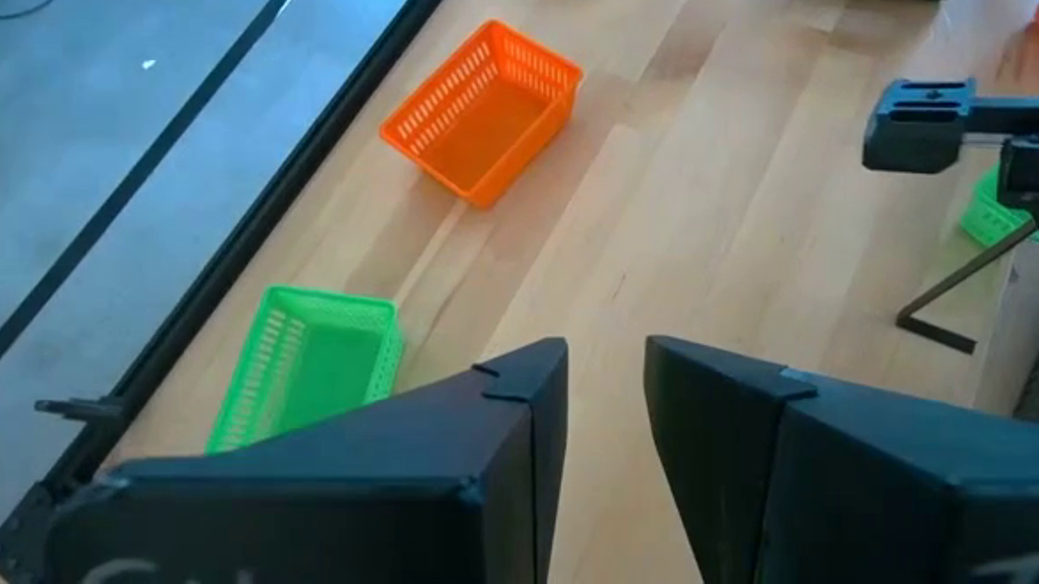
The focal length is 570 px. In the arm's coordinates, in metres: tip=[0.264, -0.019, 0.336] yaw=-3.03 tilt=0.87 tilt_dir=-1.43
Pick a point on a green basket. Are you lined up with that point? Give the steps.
Green basket: pixel (324, 344)
Spot straight below the gripper: (582, 535)
Offset right in the picture ≈ -0.216 m
Offset up in the picture ≈ 0.149 m
Picture right, in the arm's axes = (cos(yaw), sin(yaw)) = (cos(-3.03), sin(-3.03)) = (-0.994, -0.111)
Picture up, in the arm's axes = (-sin(yaw), cos(yaw)) = (0.111, -0.994)
Move = offset right · picture right + offset up · picture up = -0.216 · (-0.994, -0.111) + 0.149 · (0.111, -0.994) = (0.231, -0.124) m
New position = tip + move = (0.264, -0.019) + (0.231, -0.124) = (0.495, -0.143) m
Distance to move = √(0.231² + (-0.124)²) = 0.262 m
Lined up (within 0.02 m)? 0.262 ≥ 0.02, so no
